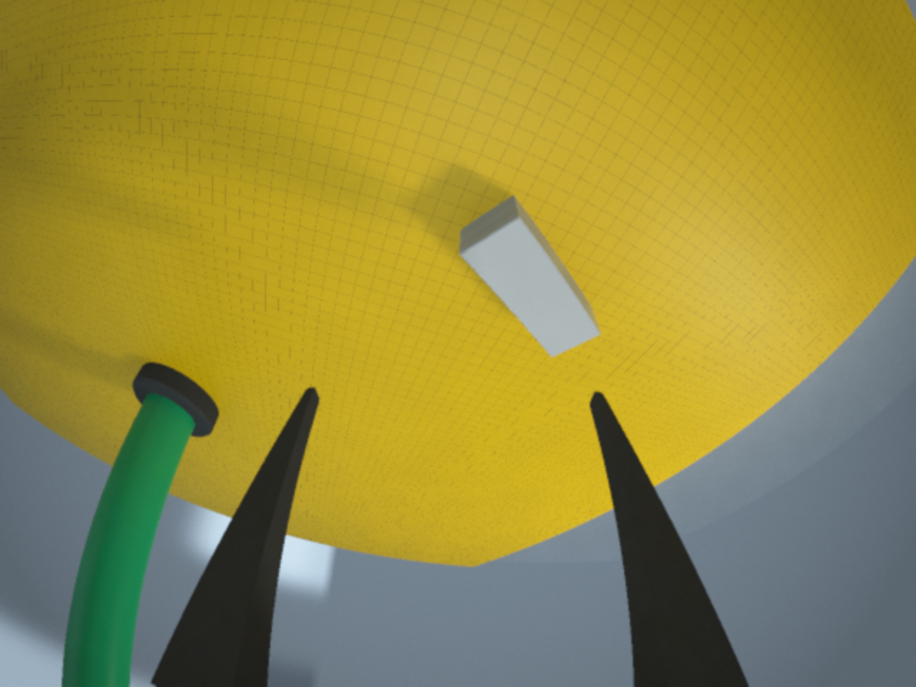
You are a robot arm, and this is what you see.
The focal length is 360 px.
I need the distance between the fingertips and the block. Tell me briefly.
Roughly 5.7 centimetres.
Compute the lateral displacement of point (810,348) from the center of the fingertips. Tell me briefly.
Close to 28.7 centimetres to the right.
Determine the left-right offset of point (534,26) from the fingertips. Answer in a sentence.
It's 2.7 centimetres to the right.
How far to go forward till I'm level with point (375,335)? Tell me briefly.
Something like 6.9 centimetres.
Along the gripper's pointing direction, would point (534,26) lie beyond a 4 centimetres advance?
Yep.
